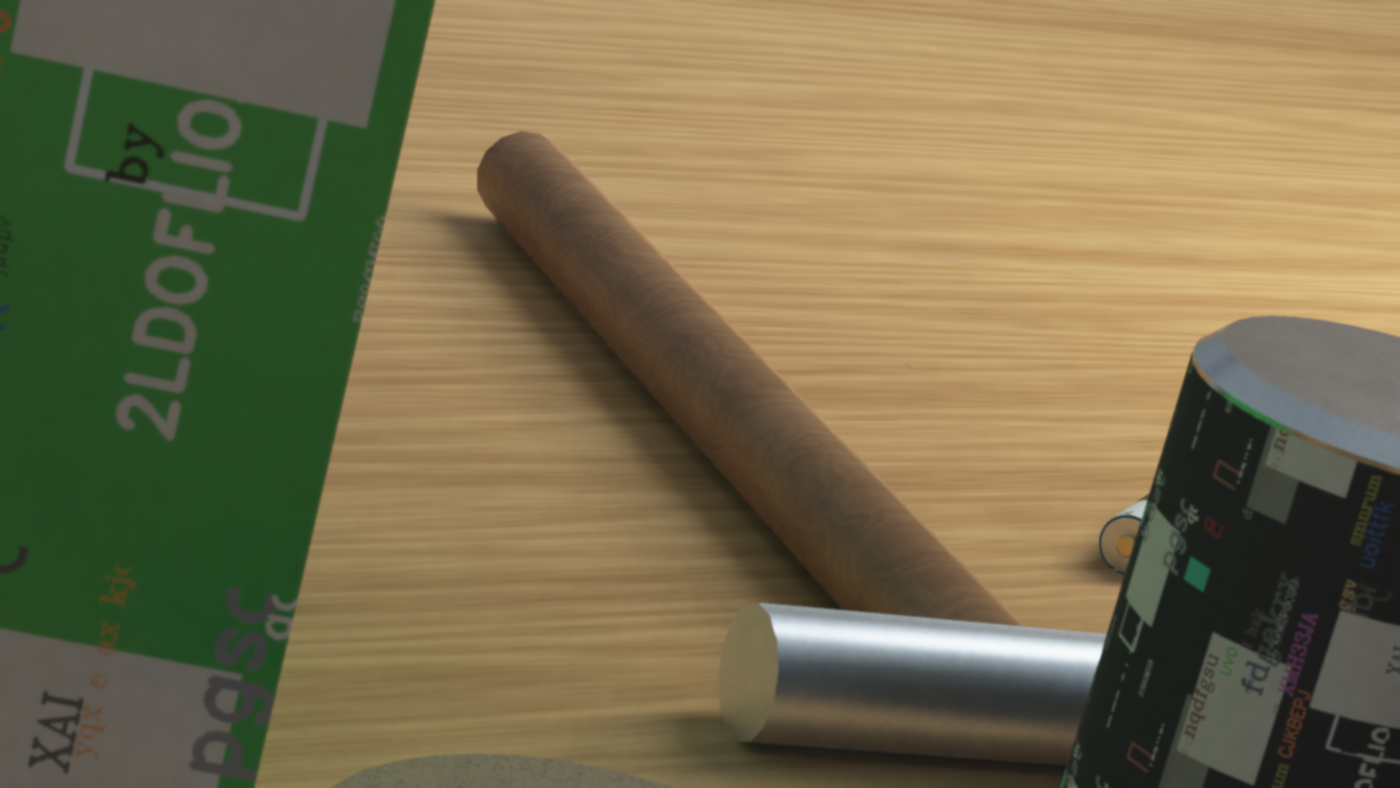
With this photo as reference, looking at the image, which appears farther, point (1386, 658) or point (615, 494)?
point (615, 494)

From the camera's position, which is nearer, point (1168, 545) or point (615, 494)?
point (1168, 545)

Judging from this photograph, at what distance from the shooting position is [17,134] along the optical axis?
21.85 inches

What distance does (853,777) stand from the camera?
0.727m

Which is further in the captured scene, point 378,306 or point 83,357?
point 378,306

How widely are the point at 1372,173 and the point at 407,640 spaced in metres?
0.691

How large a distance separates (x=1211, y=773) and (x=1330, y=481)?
5.6 centimetres

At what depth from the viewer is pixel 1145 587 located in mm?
665

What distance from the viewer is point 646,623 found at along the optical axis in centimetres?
77.5

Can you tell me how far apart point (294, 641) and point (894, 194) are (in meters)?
0.465

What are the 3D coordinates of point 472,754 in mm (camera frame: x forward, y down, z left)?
(684, 64, 41)

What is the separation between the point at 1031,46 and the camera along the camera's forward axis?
4.629 ft

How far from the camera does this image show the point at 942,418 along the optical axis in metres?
0.954

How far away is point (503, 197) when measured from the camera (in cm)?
99.5

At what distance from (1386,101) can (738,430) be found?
691mm

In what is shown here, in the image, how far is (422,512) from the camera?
80.3 cm

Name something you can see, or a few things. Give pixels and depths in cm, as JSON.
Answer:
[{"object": "hammer", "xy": [816, 503], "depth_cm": 81.0}]

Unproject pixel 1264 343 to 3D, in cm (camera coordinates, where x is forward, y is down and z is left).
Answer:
(66.8, -0.9, -9.9)
